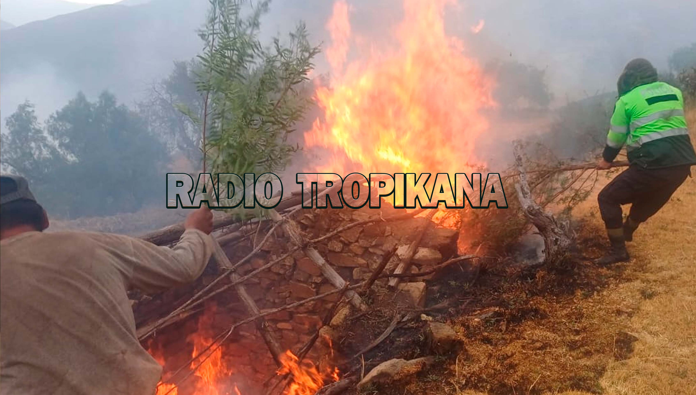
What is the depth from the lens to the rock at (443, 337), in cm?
346.1
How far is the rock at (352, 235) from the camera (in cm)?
623.8
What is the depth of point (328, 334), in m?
4.32
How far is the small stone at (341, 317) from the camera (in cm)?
460.2
